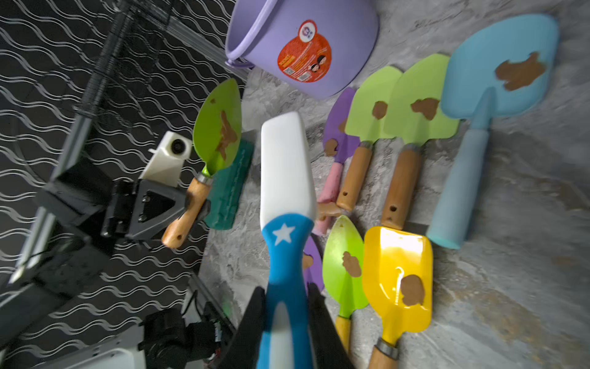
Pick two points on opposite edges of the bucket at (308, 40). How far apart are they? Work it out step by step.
True size ≈ 23.0 cm
Edges: (225, 49), (372, 49)
Apparent size = 372 - 225 = 147 px
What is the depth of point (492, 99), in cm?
19.1
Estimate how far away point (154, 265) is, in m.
0.65
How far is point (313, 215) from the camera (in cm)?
11.5
